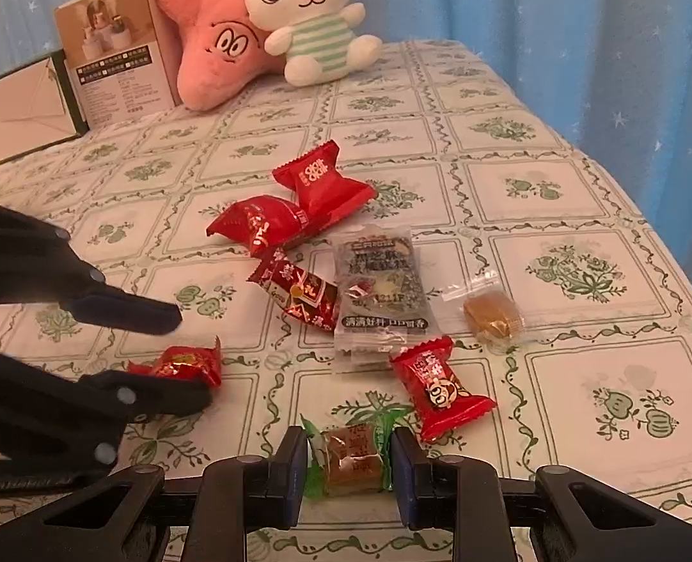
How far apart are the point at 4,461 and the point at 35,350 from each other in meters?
0.17

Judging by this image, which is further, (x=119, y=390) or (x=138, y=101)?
(x=138, y=101)

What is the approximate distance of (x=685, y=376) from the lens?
17.2 cm

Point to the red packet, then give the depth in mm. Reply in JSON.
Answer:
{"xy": [439, 387], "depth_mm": 172}

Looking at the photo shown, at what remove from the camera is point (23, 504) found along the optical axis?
165mm

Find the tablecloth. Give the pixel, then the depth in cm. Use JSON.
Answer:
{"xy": [542, 189], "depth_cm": 29.7}

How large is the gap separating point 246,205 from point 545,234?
173 mm

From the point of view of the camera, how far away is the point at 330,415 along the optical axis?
0.620 ft

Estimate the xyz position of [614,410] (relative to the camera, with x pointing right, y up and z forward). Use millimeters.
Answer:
(110, -51, 168)

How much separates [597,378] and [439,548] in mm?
100

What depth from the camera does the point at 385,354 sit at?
191mm

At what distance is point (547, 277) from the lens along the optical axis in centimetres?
23.3

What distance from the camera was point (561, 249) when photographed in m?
0.25

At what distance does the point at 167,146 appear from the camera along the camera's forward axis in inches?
16.96

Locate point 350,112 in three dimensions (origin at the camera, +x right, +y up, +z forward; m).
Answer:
(0.004, 0.158, 0.428)

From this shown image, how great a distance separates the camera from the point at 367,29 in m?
0.66

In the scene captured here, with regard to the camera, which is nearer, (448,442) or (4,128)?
(448,442)

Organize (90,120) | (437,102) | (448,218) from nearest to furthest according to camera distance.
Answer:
(448,218) → (437,102) → (90,120)

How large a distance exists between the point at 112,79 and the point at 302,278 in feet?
1.58

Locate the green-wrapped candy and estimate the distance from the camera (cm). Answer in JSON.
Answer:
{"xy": [350, 458], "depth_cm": 13.6}
